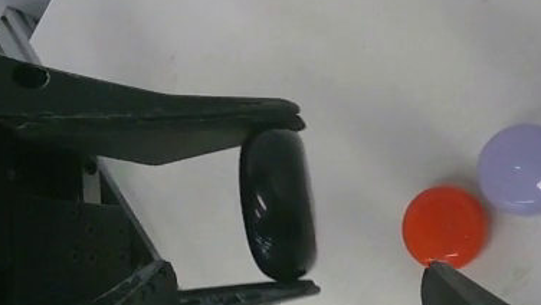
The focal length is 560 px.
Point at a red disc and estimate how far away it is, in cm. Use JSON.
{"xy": [445, 222], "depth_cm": 31.5}
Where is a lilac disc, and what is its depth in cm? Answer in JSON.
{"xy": [525, 167], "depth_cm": 29.2}
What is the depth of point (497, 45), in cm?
32.6
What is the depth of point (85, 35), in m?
0.57
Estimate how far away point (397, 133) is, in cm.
35.7
